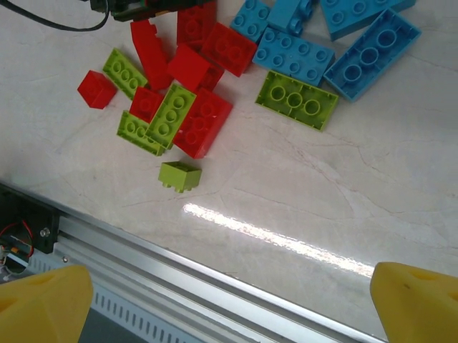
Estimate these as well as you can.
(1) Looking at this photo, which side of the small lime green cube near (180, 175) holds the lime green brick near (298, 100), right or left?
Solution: Right.
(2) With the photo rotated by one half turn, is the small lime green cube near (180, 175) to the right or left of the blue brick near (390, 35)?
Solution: Right.
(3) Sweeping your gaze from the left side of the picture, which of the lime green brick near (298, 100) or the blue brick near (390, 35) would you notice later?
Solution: The blue brick.
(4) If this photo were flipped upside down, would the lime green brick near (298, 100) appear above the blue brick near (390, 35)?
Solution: Yes.
